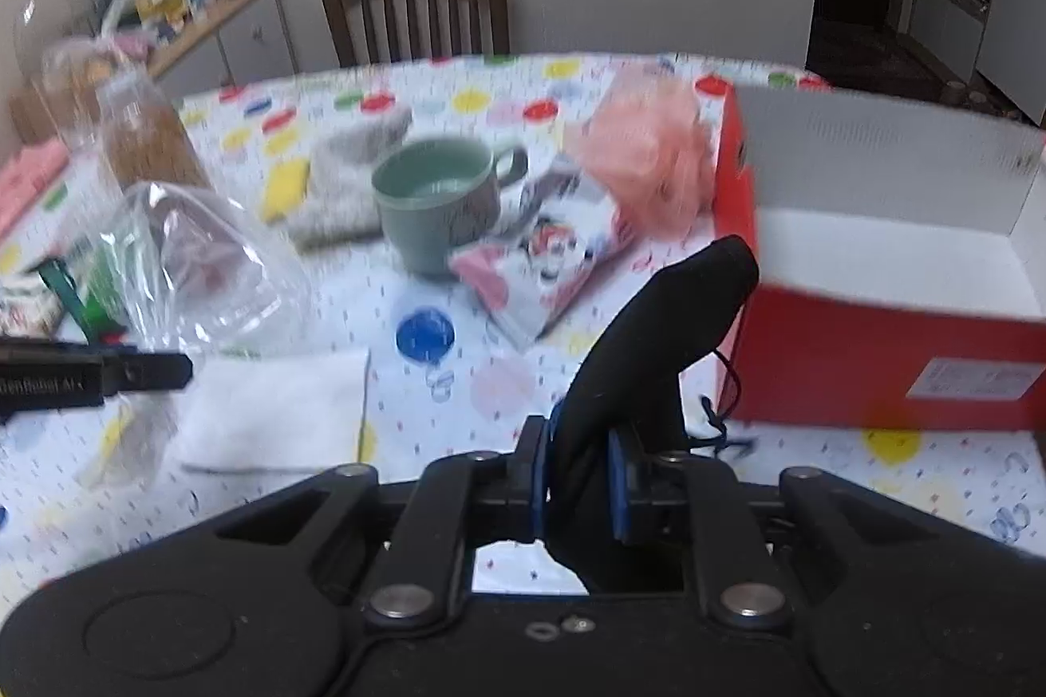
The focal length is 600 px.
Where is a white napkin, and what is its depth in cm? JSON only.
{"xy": [274, 410], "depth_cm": 32.0}
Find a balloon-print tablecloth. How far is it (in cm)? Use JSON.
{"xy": [466, 386], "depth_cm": 33.6}
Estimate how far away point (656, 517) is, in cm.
9.9
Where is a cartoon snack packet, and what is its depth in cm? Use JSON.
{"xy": [554, 258], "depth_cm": 36.7}
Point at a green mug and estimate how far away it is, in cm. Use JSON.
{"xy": [442, 202], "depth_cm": 34.8}
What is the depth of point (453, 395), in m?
0.332
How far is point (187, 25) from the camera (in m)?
0.900
